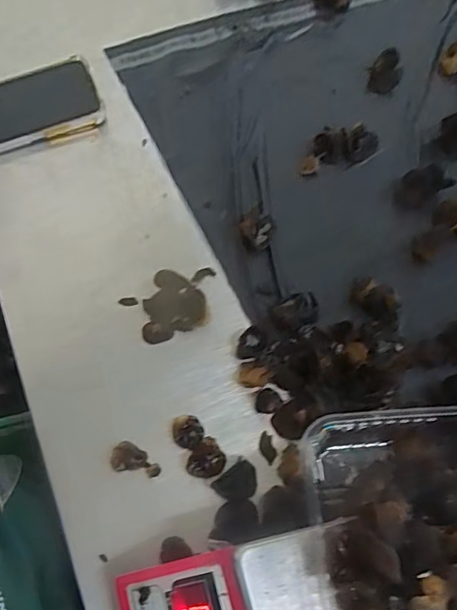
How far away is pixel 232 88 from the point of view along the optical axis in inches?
24.58

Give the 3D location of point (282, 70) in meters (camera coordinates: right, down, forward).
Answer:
(0.050, -0.234, 0.645)

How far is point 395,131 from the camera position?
2.059 ft

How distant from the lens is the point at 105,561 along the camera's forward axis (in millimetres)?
364

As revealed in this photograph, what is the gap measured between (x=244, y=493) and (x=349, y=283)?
23.3 cm

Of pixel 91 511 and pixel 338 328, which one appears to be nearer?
pixel 91 511

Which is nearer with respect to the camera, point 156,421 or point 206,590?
point 206,590

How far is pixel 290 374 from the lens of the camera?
45.9cm

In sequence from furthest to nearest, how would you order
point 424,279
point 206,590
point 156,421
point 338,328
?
point 424,279 → point 338,328 → point 156,421 → point 206,590

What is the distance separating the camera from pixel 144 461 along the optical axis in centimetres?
40.8

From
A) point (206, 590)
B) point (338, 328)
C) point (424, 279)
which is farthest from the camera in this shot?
point (424, 279)

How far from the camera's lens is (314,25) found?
68.9 centimetres

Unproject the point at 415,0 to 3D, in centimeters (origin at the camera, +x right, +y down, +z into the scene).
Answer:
(21.0, -33.1, 73.5)

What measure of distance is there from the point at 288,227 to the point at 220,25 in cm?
27.4

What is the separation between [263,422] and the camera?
0.442m

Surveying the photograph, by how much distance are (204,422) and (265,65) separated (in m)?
0.413

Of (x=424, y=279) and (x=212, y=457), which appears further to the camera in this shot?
(x=424, y=279)

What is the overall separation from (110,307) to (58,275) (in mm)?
60

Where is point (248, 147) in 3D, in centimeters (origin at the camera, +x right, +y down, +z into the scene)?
(1.4, -14.3, 57.8)

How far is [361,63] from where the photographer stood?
0.668 meters

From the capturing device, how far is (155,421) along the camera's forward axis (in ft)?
1.415

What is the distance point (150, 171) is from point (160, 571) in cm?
39.4
